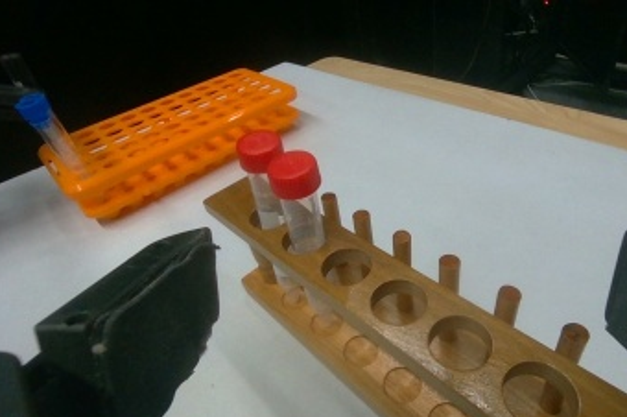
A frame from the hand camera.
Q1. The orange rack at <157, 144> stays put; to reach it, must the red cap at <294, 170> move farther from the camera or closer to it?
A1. farther

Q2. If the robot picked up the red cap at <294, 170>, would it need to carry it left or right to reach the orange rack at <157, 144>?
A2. left

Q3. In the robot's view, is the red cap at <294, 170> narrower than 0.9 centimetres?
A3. no

